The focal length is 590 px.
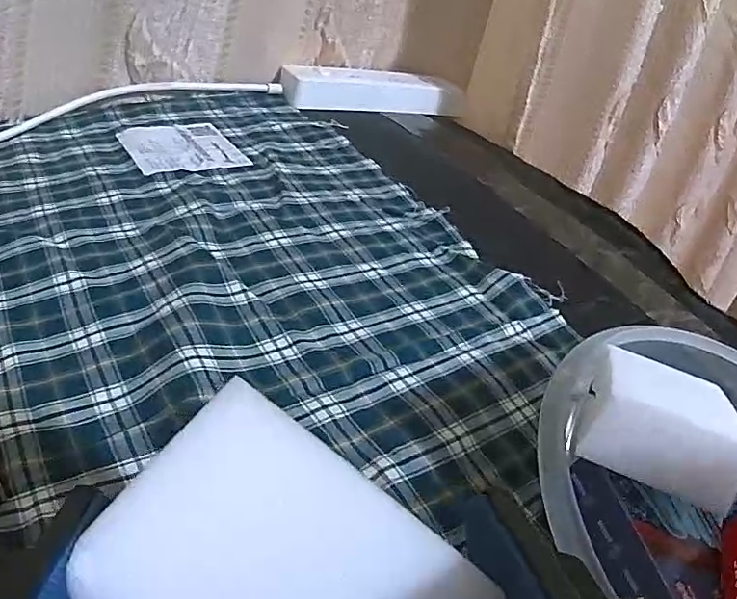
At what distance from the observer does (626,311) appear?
13.96 inches

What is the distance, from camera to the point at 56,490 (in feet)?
0.561

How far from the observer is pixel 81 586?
0.267 ft

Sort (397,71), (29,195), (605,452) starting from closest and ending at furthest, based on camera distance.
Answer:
1. (605,452)
2. (29,195)
3. (397,71)

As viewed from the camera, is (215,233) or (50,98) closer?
(215,233)

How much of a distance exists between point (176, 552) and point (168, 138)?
37.1 cm

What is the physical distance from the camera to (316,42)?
50.7 cm

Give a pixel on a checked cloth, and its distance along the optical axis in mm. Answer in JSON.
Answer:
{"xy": [201, 235], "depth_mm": 303}

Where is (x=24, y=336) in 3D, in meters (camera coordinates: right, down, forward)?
(-0.146, 0.014, 0.222)

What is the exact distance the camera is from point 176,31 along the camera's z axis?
41.9 centimetres

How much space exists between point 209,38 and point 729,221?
1.218 metres

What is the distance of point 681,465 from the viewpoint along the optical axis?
6.78 inches

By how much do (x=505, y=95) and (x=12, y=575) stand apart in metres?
0.548

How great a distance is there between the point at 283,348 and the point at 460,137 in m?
0.349

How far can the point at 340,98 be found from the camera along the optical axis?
514mm

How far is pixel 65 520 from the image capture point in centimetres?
9.0

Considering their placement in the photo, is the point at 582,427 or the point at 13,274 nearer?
the point at 582,427

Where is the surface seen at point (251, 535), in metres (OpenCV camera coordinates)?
(-0.019, 0.040, 0.092)
